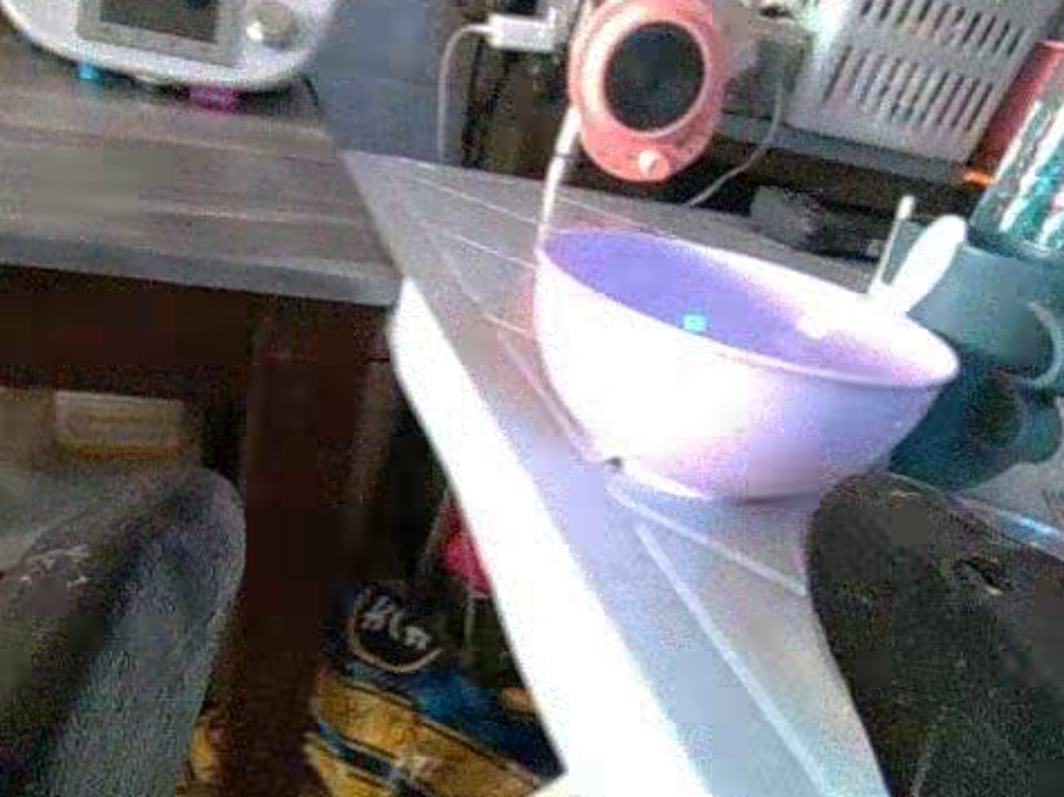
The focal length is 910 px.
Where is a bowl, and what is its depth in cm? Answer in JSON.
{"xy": [738, 377], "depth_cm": 24.8}
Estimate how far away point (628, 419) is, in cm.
27.3
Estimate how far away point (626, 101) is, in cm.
71.9
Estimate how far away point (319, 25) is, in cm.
72.3
